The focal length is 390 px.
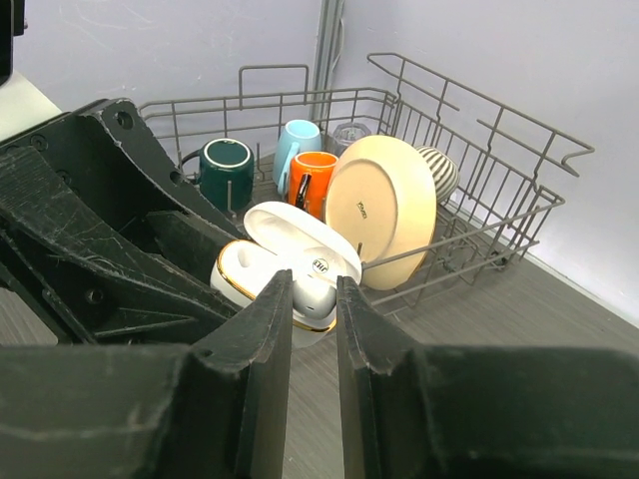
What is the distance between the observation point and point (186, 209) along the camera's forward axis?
173mm

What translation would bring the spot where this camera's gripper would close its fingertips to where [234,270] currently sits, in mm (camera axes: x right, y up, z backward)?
(-32, 5, -5)

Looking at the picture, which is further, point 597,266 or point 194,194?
point 597,266

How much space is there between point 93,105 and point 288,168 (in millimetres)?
471

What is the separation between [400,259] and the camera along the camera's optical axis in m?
0.453

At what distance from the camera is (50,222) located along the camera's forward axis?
0.437ft

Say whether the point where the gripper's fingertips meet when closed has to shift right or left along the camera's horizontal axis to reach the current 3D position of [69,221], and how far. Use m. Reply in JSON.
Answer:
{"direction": "left", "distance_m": 0.087}

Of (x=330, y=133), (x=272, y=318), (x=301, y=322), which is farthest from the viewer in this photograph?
(x=330, y=133)

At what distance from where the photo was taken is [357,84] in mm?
856

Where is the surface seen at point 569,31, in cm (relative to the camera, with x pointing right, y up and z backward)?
(35.1, 29.3, -54.6)

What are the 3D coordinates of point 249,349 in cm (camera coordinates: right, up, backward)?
(-1.4, -2.2, -7.7)

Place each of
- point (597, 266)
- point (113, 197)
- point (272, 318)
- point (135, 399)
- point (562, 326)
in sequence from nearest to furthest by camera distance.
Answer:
point (135, 399), point (272, 318), point (113, 197), point (562, 326), point (597, 266)

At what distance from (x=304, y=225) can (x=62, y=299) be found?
97mm

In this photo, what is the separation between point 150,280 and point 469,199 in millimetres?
634

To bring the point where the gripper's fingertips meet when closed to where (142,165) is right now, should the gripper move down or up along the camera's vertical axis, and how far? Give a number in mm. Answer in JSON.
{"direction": "up", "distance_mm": 50}

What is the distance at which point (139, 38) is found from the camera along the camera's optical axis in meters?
0.578

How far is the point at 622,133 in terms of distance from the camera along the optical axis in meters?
0.552

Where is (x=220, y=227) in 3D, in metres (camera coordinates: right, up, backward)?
(-0.045, 0.005, -0.175)

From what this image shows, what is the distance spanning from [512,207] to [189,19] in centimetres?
62.3

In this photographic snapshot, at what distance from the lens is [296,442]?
0.423 meters

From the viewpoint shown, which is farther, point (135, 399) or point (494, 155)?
point (494, 155)

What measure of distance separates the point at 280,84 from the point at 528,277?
608mm

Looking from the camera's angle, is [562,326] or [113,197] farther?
[562,326]

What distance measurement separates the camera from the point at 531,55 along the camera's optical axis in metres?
0.592

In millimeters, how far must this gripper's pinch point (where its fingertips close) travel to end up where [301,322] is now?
16

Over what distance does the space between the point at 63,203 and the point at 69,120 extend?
0.041 m

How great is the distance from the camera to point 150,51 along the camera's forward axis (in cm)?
60.0
